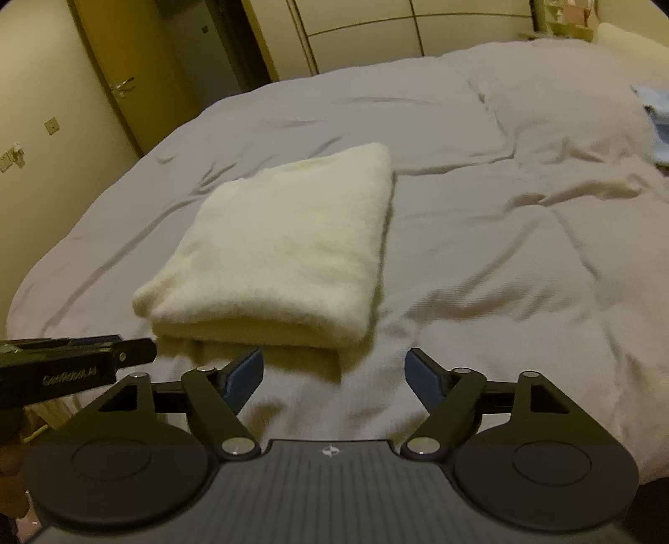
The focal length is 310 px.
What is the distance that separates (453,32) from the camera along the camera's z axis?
1.532 meters

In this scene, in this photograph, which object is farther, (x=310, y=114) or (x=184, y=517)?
(x=310, y=114)

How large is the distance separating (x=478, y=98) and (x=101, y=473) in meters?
0.814

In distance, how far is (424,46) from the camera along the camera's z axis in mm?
1673

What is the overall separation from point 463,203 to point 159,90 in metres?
2.415

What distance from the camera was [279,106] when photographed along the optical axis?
2.728 feet

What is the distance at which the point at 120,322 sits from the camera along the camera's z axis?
0.330 m

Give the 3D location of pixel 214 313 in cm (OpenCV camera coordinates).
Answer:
(-9.4, 2.0, 22.9)

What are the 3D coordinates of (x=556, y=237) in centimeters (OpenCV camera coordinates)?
(22.7, -5.0, 26.3)

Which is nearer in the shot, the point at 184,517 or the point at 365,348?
the point at 184,517

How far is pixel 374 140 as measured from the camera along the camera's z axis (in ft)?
1.776

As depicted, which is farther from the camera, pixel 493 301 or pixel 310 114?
pixel 310 114

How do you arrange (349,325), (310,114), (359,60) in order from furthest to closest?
(359,60) > (310,114) > (349,325)

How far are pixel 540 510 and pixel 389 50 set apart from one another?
2469mm

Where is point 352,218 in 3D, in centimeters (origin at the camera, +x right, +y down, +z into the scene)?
(1.4, -6.0, 27.2)

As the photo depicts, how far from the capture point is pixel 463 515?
0.038 meters

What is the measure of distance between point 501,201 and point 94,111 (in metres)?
2.259

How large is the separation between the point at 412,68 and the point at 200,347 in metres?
1.065

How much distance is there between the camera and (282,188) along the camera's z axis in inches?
13.56

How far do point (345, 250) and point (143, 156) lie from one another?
88.80 inches

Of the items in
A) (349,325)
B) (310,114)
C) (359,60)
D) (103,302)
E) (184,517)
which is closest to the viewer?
(184,517)

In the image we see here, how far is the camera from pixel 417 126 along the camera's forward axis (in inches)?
21.29

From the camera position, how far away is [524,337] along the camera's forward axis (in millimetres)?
205
